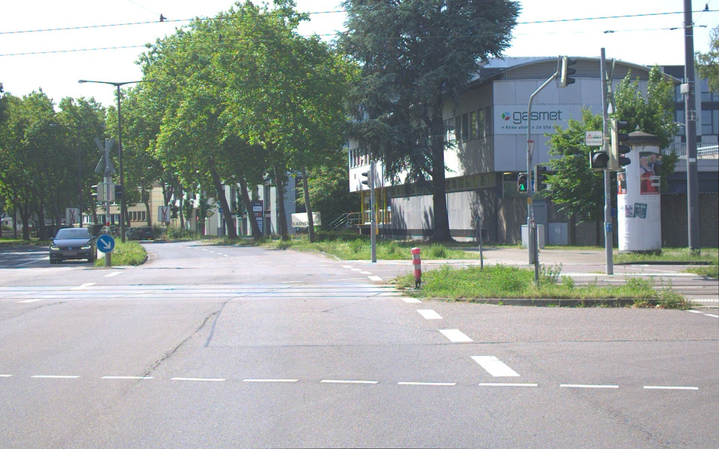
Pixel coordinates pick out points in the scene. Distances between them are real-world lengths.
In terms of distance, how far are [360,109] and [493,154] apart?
296 inches

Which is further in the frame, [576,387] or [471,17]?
[471,17]

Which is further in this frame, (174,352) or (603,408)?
(174,352)

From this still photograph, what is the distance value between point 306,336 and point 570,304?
5.30 m

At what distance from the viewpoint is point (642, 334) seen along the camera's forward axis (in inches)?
610

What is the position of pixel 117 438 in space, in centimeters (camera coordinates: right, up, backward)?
(-161, -146, -864)

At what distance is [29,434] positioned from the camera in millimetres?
8837

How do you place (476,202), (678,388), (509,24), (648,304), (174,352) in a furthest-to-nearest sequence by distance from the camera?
(476,202) > (509,24) > (648,304) > (174,352) > (678,388)

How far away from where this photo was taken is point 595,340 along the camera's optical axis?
1491 centimetres

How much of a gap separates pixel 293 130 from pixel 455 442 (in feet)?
184

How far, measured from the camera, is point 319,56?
61.4 m

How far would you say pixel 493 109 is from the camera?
6942cm

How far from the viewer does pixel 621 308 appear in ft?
62.2

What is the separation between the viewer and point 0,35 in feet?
209

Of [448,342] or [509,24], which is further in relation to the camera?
[509,24]

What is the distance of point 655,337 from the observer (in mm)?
15197

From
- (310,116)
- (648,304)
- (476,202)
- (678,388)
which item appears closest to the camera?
(678,388)

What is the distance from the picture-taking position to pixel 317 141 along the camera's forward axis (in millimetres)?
62169

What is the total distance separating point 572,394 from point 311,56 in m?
51.0

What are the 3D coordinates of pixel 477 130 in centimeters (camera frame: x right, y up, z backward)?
(674, 500, -7193)

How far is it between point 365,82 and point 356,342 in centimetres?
5437

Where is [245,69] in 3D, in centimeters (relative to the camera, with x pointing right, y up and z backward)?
(-549, 737, -6324)

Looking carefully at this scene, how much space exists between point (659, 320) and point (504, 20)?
51536 millimetres
